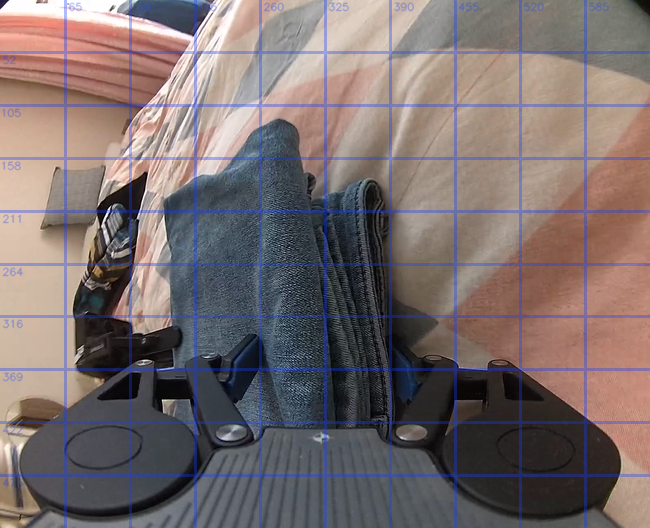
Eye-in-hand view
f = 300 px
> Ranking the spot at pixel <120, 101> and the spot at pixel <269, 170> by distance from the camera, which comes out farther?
The spot at pixel <120, 101>
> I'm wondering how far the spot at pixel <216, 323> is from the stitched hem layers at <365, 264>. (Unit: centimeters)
10.2 centimetres
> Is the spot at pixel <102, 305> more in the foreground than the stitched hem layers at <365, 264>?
No
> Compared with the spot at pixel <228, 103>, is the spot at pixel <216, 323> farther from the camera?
No
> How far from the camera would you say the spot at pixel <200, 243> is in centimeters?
18.9 centimetres
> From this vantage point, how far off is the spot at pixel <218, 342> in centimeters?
17.0 centimetres
